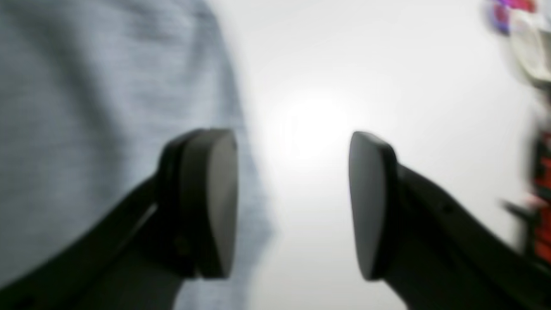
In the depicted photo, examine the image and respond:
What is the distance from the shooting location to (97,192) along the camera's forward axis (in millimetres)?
210

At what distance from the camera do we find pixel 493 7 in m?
0.56

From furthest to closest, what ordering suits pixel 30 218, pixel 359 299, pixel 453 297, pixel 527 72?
pixel 527 72, pixel 359 299, pixel 30 218, pixel 453 297

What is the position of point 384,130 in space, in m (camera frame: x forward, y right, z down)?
(0.359, 0.113, -0.025)

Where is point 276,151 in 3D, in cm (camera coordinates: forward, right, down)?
(28.5, 0.1, -0.3)

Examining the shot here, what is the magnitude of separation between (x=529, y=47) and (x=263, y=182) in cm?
55.2

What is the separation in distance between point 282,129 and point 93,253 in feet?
0.77

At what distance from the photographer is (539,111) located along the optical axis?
0.57 m

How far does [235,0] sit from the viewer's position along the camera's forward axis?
302 mm

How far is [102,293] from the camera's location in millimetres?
63

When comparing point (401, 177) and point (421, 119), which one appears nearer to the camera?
point (401, 177)

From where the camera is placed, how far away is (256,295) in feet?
0.81

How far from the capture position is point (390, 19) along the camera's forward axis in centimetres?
41.2

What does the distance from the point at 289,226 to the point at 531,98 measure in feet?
1.75

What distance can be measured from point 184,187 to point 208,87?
0.629 feet

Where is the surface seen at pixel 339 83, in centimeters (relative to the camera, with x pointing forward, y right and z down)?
(34.2, 6.3, -6.9)

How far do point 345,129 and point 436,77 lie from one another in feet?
0.61

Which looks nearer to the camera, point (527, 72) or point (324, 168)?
point (324, 168)

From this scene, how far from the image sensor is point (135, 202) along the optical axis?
86 mm

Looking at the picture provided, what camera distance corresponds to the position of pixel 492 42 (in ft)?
1.76

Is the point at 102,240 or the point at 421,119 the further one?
the point at 421,119

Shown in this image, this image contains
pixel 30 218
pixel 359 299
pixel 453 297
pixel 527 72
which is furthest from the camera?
pixel 527 72

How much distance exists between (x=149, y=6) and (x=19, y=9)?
0.258ft
